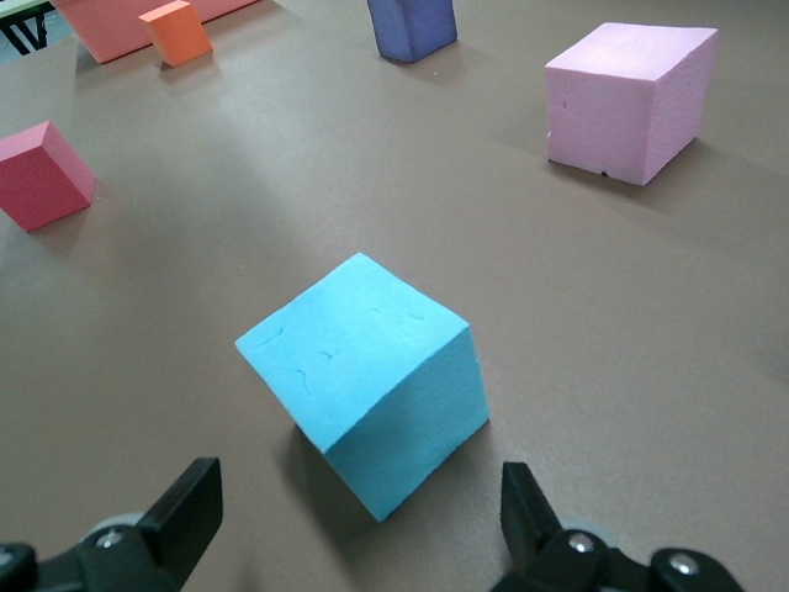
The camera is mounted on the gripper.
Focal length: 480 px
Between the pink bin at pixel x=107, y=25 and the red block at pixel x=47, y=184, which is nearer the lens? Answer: The red block is closer to the camera.
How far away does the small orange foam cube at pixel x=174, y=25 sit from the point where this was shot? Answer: Its depth is about 63.3cm.
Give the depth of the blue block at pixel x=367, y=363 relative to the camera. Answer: Estimated at 14.5cm.
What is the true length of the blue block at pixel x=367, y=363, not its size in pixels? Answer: 8.0cm.
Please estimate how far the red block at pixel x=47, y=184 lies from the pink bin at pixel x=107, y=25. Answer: Approximately 51.3cm.
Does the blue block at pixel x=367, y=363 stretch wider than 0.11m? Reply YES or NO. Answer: NO.
